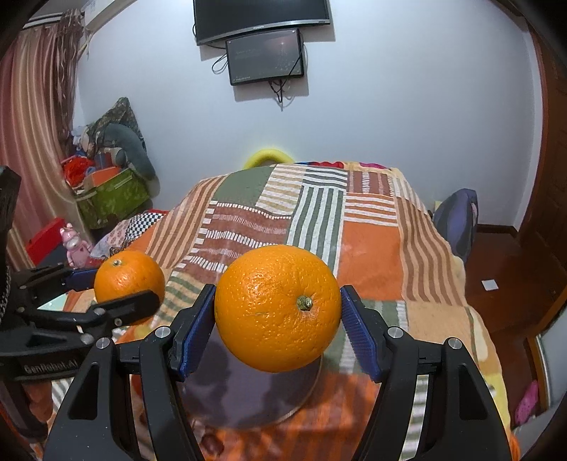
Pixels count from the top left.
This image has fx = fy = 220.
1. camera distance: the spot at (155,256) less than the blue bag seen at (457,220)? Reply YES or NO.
YES
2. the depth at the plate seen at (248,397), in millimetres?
192 mm
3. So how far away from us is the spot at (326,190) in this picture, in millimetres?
499 mm
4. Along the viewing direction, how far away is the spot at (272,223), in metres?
0.459 m
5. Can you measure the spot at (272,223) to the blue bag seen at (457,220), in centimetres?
114.1 cm
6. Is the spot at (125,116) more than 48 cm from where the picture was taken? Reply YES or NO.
YES
